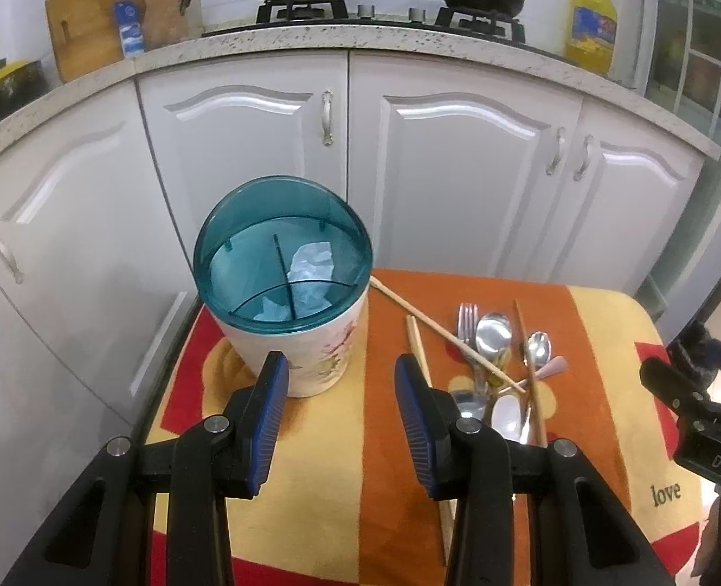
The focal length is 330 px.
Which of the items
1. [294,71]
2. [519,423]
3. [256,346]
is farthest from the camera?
[294,71]

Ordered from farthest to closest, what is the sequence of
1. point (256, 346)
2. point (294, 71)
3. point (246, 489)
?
point (294, 71) > point (256, 346) > point (246, 489)

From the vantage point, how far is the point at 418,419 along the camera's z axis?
87 mm

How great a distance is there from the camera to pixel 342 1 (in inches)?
23.00

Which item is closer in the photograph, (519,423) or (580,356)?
(519,423)

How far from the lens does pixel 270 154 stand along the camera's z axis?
0.61m

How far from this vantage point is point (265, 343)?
0.19 metres

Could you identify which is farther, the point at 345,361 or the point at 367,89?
the point at 367,89

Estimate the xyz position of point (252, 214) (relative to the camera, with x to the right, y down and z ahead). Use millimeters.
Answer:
(-83, -61, 245)

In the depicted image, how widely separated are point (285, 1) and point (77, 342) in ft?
2.84

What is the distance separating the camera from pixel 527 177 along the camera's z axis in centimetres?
58.9

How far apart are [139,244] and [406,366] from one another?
0.74m

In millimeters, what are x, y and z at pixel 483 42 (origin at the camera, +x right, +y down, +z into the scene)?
(205, -397, 397)

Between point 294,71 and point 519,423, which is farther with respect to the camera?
point 294,71

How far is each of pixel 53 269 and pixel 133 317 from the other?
27.5 centimetres

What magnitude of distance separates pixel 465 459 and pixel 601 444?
285 millimetres

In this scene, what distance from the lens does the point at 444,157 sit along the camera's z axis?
1.928 ft

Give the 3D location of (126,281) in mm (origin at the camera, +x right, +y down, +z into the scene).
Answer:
(-509, -23, 599)

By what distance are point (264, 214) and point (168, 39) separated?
0.93 m

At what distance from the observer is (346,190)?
664 millimetres

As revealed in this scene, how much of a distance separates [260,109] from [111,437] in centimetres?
76.6

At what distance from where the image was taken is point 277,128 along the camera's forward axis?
1.871 ft

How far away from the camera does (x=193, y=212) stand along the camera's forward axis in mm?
735
